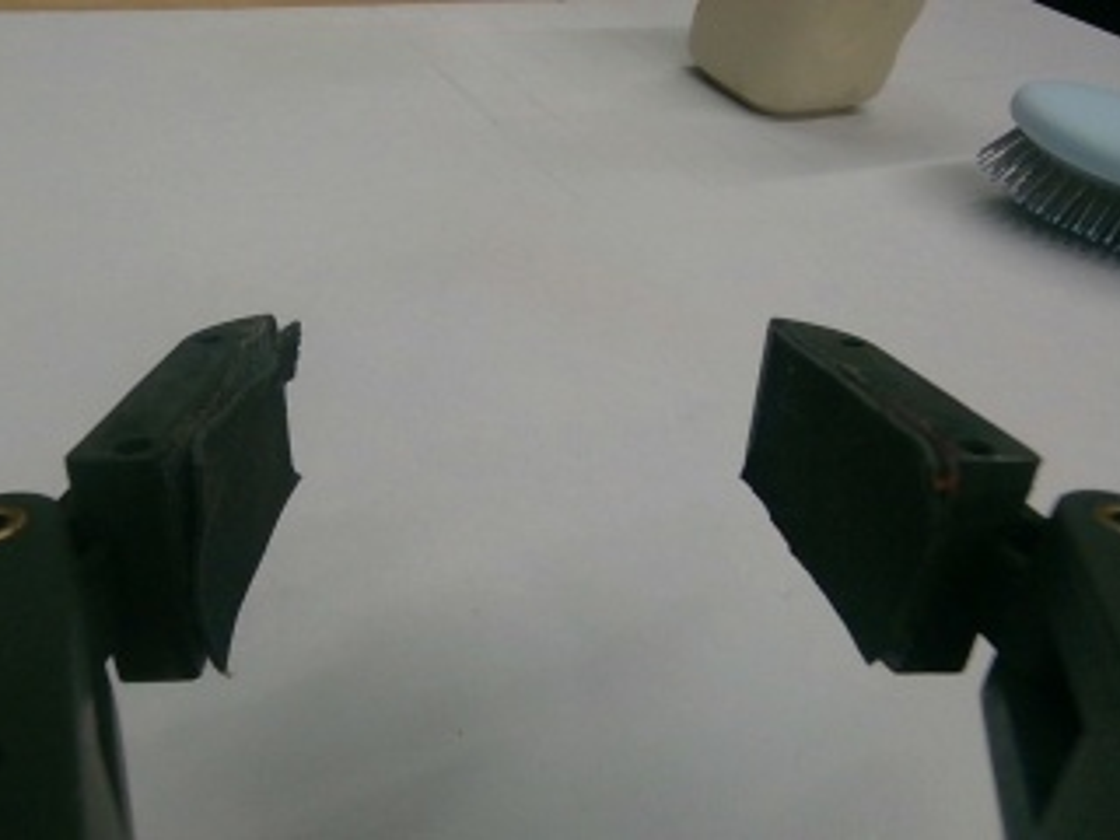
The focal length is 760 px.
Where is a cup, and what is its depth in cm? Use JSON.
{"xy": [799, 47], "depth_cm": 33.0}
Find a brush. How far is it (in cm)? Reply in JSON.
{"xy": [1118, 166], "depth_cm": 26.5}
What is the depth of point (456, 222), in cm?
25.7
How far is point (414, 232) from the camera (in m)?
0.25
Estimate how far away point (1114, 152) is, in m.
0.27
